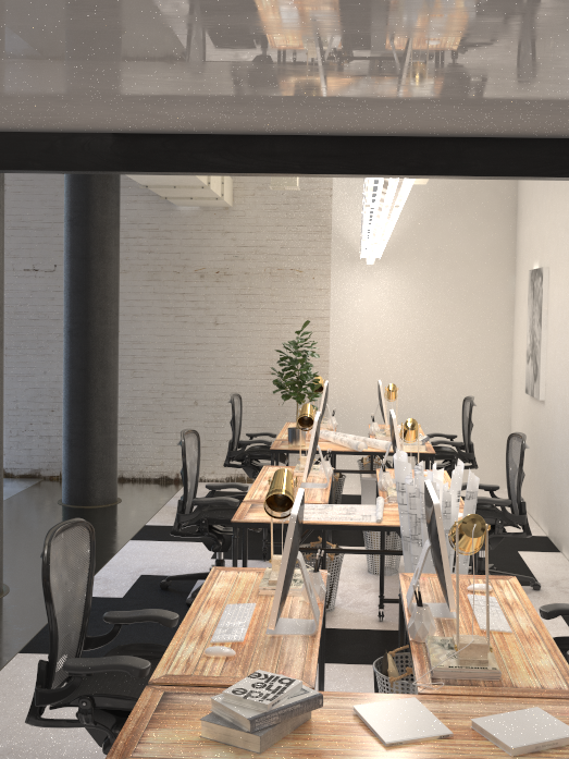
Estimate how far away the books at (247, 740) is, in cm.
272.4
